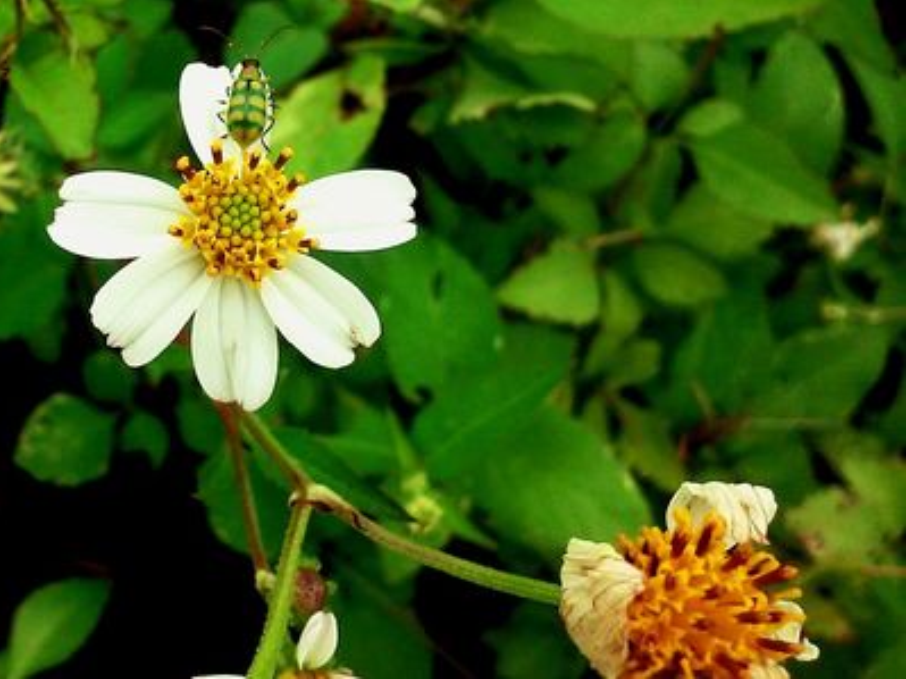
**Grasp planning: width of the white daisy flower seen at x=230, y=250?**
~32 mm

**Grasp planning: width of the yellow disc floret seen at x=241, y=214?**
~11 mm

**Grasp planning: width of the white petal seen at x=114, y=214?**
~7 mm

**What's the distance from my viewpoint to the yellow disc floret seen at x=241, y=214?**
~151 mm

